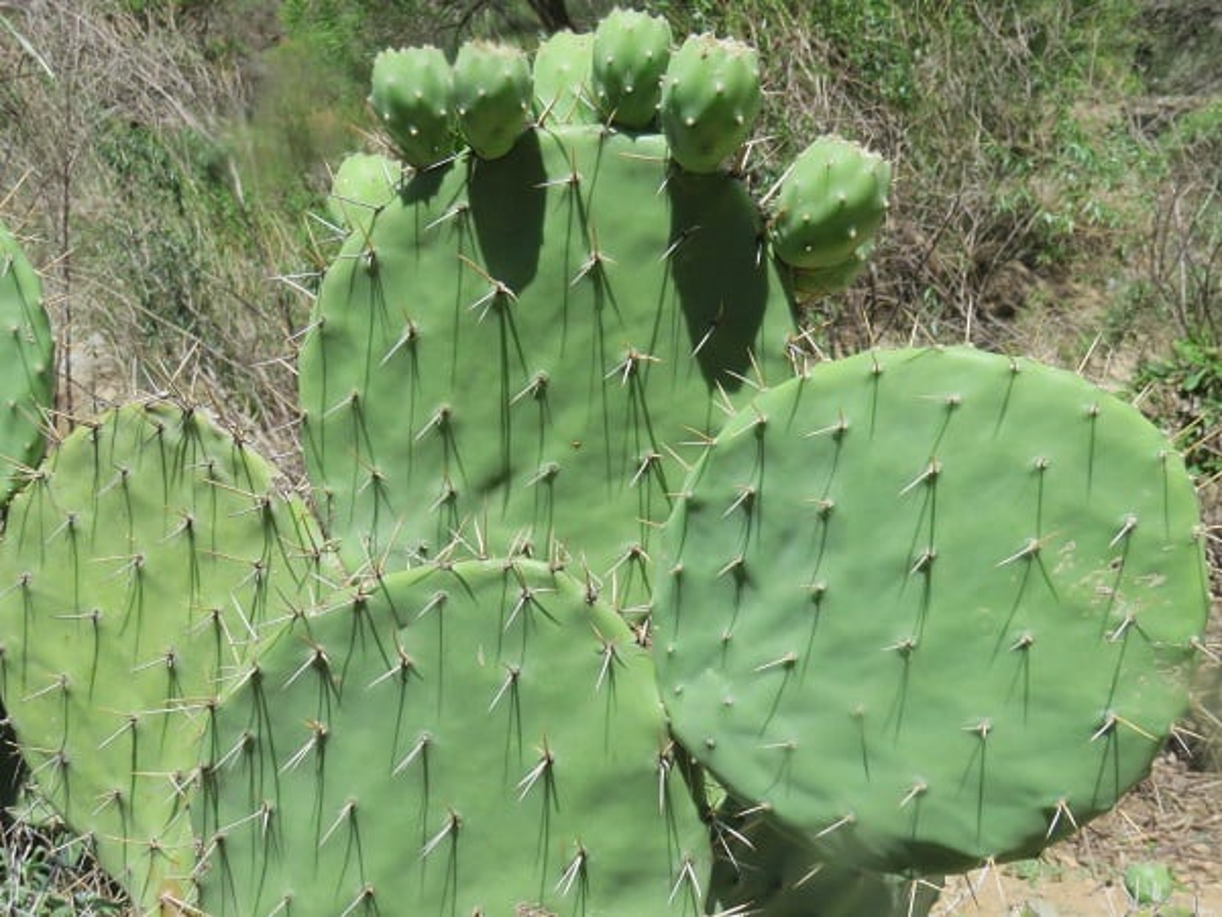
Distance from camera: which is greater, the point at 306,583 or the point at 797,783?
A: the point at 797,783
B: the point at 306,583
B
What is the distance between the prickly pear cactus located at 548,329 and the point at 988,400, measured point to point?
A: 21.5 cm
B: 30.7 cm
A
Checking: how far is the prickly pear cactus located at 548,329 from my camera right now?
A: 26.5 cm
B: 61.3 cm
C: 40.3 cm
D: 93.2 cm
D
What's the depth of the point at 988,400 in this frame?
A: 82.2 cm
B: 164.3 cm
A
